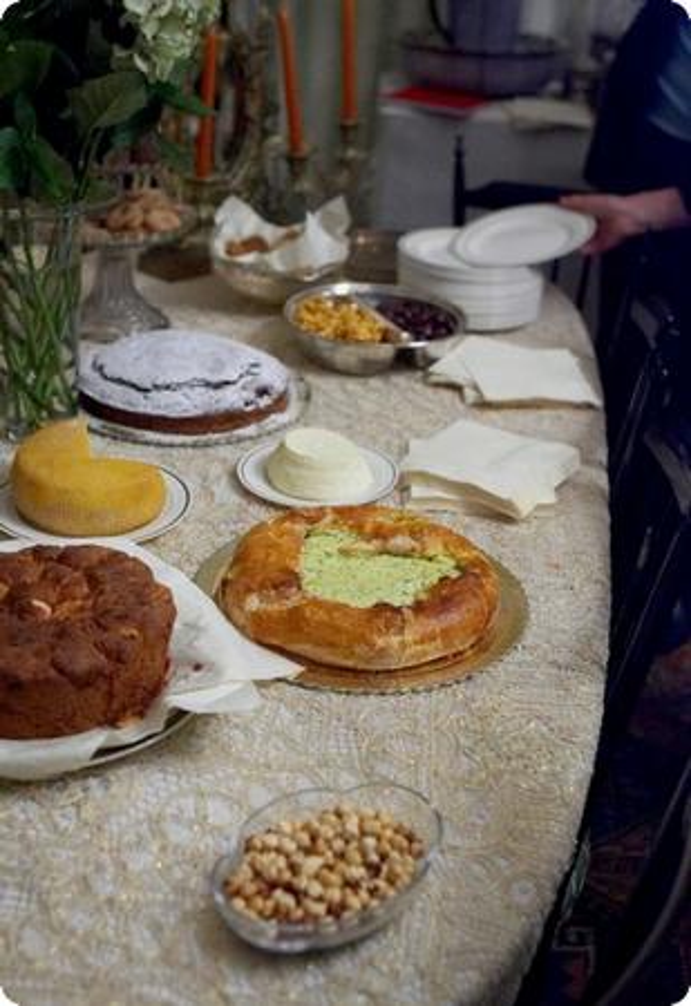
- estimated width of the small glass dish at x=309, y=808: 0.12 meters
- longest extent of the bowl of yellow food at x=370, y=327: 0.22 meters
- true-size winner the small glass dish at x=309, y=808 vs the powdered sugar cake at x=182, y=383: the powdered sugar cake
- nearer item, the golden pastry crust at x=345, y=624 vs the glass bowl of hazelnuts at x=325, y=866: the glass bowl of hazelnuts
